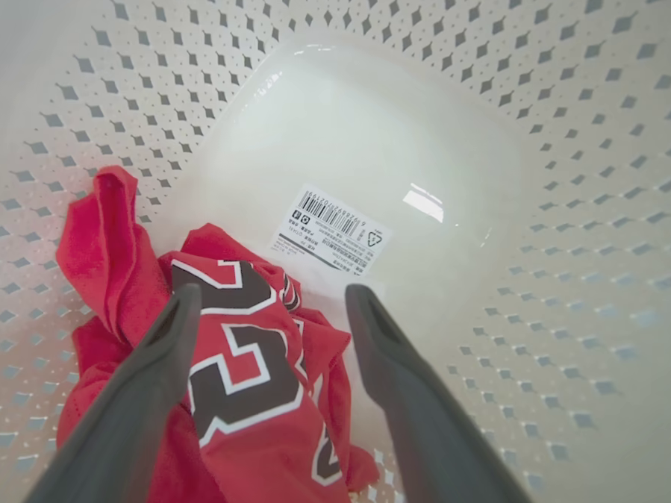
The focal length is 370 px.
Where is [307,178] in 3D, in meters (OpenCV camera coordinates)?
(-0.018, -0.047, 0.238)

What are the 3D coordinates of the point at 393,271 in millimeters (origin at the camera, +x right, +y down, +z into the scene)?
(35, 12, 234)

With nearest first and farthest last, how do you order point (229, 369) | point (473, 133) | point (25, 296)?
point (229, 369)
point (25, 296)
point (473, 133)

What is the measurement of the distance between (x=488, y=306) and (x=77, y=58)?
218 millimetres

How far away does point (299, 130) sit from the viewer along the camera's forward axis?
0.784 feet

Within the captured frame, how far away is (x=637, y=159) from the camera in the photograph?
0.468 feet

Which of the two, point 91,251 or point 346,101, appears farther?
point 346,101

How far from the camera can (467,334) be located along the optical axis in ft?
0.67

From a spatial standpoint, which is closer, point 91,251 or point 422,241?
point 91,251

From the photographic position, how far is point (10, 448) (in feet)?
0.43

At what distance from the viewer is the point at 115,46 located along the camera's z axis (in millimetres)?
139

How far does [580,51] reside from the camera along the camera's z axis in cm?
14.9

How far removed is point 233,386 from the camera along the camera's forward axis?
5.05 inches

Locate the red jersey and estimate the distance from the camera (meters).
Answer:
(245, 372), 0.132 meters

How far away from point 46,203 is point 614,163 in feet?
0.78

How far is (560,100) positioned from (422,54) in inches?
2.71

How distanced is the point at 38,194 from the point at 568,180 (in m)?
0.23

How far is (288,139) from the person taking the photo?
239 mm
